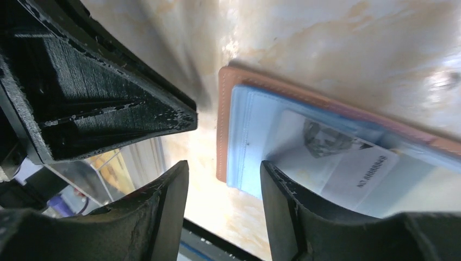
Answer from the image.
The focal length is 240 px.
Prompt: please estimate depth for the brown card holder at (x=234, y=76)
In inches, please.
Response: 5.1 inches

